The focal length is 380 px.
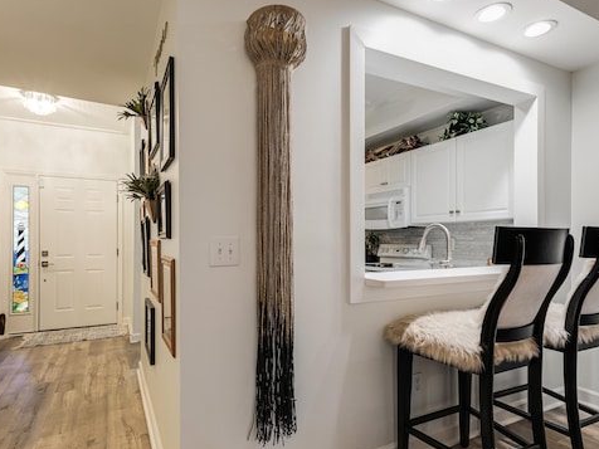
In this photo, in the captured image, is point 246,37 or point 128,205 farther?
point 128,205

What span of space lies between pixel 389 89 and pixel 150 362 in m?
2.95

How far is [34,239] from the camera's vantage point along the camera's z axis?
469cm

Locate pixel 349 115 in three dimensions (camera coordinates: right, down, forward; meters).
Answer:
(0.23, -0.51, 1.81)

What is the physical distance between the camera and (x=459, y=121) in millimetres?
3424

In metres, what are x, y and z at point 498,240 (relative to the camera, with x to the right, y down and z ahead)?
(0.76, 0.06, 1.46)

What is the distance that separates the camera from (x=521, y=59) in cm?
254

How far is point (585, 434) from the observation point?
89.1 inches

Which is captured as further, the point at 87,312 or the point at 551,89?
the point at 87,312

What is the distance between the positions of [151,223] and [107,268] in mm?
3251

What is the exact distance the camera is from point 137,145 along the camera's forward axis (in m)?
3.79

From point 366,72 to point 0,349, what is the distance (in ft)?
15.2

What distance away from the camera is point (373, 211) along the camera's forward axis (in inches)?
173

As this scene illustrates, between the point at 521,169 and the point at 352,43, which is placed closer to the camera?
the point at 352,43

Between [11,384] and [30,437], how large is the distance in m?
1.10

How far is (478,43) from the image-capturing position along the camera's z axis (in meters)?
2.31

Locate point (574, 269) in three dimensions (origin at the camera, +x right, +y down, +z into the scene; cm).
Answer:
(193, 32, 270)

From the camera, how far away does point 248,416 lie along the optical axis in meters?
1.52

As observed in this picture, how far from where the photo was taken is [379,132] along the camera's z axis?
4163mm

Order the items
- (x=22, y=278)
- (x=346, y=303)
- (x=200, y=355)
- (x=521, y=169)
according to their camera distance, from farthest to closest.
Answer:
(x=22, y=278), (x=521, y=169), (x=346, y=303), (x=200, y=355)

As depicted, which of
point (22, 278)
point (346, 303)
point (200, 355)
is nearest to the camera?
point (200, 355)

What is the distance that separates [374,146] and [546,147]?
2361 mm

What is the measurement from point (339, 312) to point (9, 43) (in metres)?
2.52
